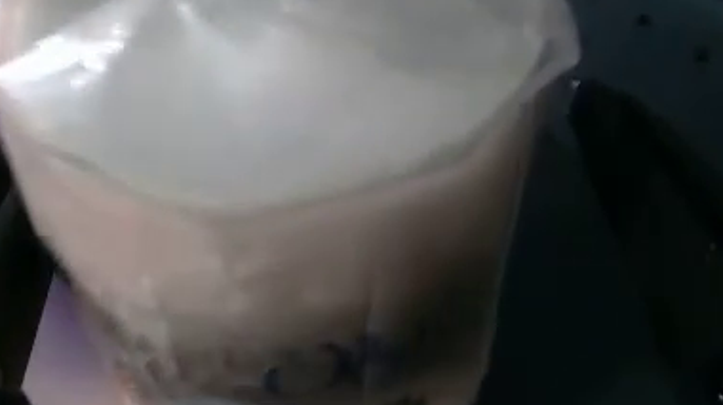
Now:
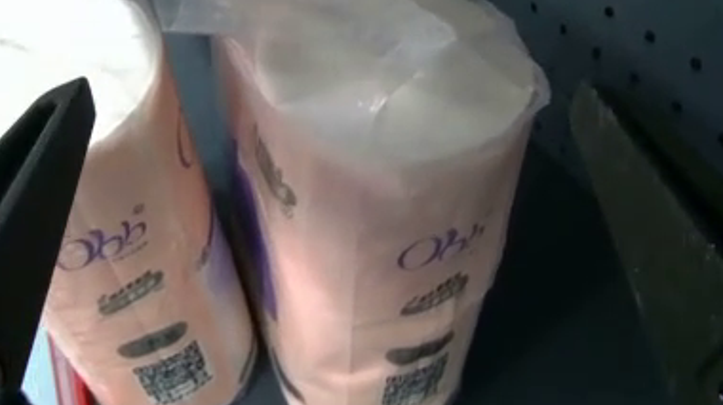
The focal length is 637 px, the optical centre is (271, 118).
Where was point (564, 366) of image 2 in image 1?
out of view
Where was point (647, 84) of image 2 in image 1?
out of view
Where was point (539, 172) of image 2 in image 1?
[569, 185]
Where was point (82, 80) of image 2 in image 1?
moved
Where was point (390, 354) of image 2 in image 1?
out of view
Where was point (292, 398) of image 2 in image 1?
out of view
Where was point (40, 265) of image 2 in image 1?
on the gripper
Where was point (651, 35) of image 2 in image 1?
out of view
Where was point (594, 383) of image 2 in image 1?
out of view
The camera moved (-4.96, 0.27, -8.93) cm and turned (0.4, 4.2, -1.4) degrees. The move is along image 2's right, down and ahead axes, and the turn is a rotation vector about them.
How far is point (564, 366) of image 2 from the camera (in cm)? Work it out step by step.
Same point in image 1: out of view, so can't triangulate
Depth by eye ≈ 29.1 cm
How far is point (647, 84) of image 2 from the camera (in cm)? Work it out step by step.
Same point in image 1: out of view, so can't triangulate
Depth by eye ≈ 30.5 cm
